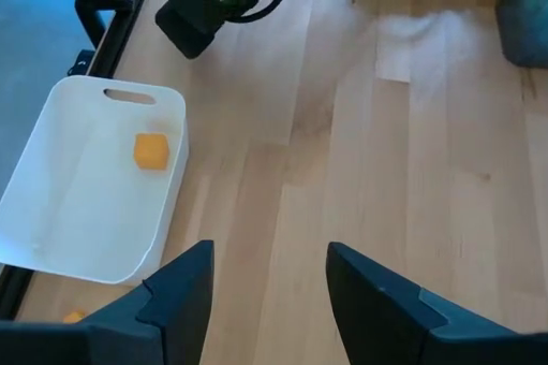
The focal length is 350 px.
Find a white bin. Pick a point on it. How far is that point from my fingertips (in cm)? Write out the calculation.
Where the fingertips would meet: pixel (272, 258), depth ≈ 11.0 cm
White bin: pixel (87, 184), depth ≈ 40.5 cm
Ahead = object depth - fingertip depth = 40.5 - 11.0 = 29.5 cm
Right of the fingertips ≈ -18.9 cm
Down from the fingertips ≈ -3.4 cm
Straight-line distance = sqrt(ahead^2 + right^2 + down^2) = sqrt(29.5^2 + (-18.9)^2 + (-3.4)^2) = 35.2 cm
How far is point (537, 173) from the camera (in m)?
0.404
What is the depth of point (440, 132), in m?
0.426
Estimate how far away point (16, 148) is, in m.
1.435
